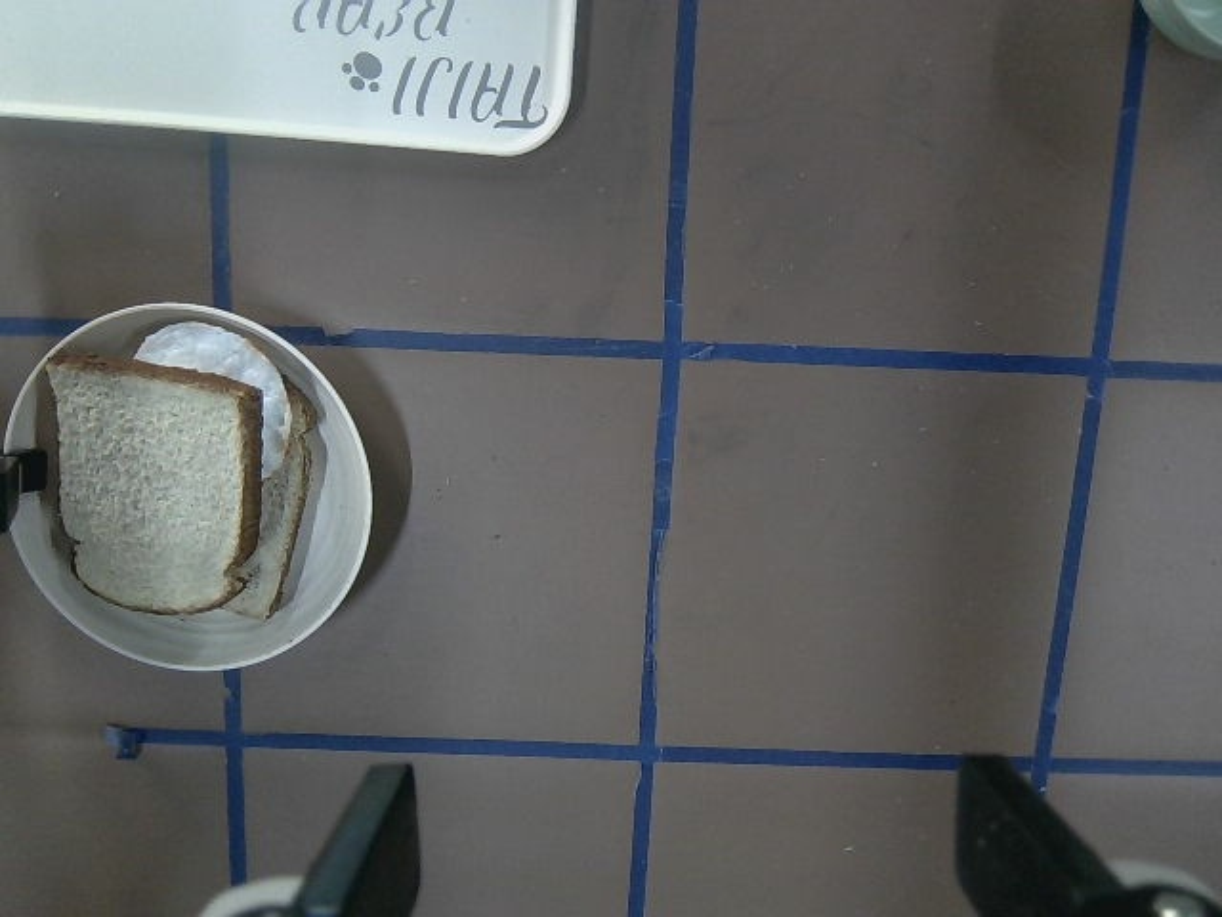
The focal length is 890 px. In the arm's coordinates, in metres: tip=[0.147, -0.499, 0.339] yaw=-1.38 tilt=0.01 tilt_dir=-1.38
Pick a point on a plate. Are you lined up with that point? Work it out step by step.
Plate: at (210, 640)
Spot straight below the gripper: (632, 494)
Offset right in the picture ≈ -0.242 m
Offset up in the picture ≈ -0.077 m
Picture right, in the arm's axes = (cos(yaw), sin(yaw)) = (cos(-1.38), sin(-1.38)) = (0.190, -0.982)
Picture up, in the arm's axes = (-sin(yaw), cos(yaw)) = (0.982, 0.190)
Move = offset right * picture right + offset up * picture up = -0.242 * (0.190, -0.982) + (-0.077) * (0.982, 0.190) = (-0.122, 0.223) m
Target = tip + move = (0.147, -0.499) + (-0.122, 0.223) = (0.025, -0.276) m
Distance to move = sqrt((-0.122)^2 + 0.223^2) = 0.254 m
Lined up (within 0.02 m)? 0.254 >= 0.02, so no
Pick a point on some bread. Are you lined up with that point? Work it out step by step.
Bread: at (159, 440)
Spot straight below the gripper: (632, 494)
Offset right in the picture ≈ -0.240 m
Offset up in the picture ≈ 0.041 m
Picture right, in the arm's axes = (cos(yaw), sin(yaw)) = (cos(-1.38), sin(-1.38)) = (0.190, -0.982)
Picture up, in the arm's axes = (-sin(yaw), cos(yaw)) = (0.982, 0.190)
Move = offset right * picture right + offset up * picture up = -0.240 * (0.190, -0.982) + 0.041 * (0.982, 0.190) = (-0.005, 0.243) m
Target = tip + move = (0.147, -0.499) + (-0.005, 0.243) = (0.142, -0.256) m
Distance to move = sqrt((-0.005)^2 + 0.243^2) = 0.243 m
Lined up (within 0.02 m)? 0.243 >= 0.02, so no
